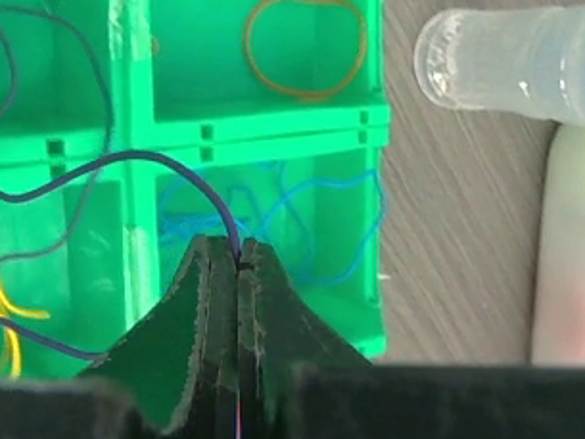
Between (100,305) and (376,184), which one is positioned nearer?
(100,305)

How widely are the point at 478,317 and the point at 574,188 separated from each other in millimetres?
114

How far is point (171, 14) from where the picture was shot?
1.240ft

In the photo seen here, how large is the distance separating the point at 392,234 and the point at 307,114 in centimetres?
17.6

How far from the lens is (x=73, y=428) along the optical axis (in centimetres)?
3.3

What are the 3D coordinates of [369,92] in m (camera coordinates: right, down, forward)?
(0.041, -0.069, 0.409)

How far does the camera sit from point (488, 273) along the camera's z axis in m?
0.560

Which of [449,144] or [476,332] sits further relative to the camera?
[476,332]

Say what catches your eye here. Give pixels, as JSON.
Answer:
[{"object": "blue cable", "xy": [288, 207]}, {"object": "thin purple cable", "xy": [2, 10]}, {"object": "orange-brown cable", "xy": [298, 27]}]

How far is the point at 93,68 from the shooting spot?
311 mm

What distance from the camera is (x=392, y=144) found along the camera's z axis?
1.591ft

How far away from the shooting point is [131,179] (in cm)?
29.9

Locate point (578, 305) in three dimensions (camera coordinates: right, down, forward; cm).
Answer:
(19.9, 6.0, 54.3)

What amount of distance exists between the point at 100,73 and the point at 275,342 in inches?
9.23

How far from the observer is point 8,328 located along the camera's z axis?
0.359 m

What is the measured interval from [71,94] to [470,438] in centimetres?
33.0

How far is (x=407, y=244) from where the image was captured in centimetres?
50.9

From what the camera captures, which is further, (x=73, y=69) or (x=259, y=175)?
(x=259, y=175)
